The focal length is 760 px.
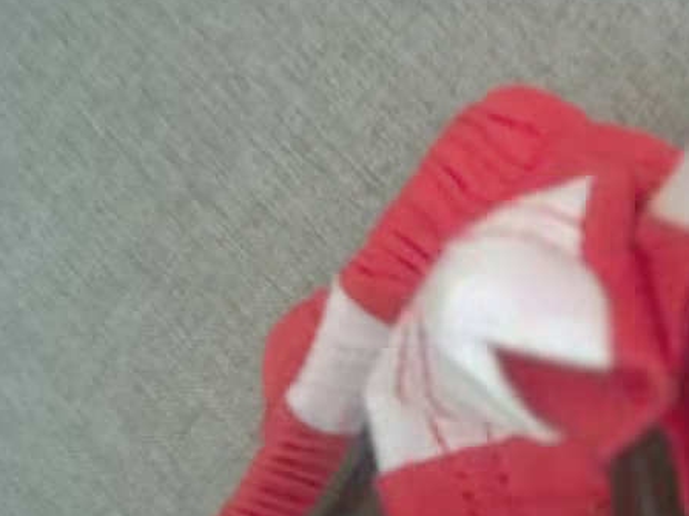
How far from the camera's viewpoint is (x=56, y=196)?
0.152 metres

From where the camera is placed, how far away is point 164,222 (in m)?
0.143

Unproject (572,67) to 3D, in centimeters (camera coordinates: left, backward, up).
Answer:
(-3.5, -11.8, 3.0)

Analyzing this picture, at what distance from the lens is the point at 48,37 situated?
15.5 cm

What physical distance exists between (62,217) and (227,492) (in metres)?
0.059

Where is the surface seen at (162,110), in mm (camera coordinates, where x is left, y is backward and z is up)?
(30, -145, 25)

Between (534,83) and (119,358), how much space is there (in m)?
0.087

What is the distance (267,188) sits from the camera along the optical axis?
5.34 inches

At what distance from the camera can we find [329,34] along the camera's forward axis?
0.133m

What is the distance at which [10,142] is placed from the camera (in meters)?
0.157

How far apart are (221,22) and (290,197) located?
0.108ft

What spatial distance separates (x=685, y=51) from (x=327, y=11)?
5.8cm

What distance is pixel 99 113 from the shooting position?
0.149 m

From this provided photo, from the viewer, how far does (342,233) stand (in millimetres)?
129

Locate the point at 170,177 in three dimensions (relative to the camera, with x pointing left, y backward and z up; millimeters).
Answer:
(29, -143, 13)

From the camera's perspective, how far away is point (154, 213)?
0.472 feet
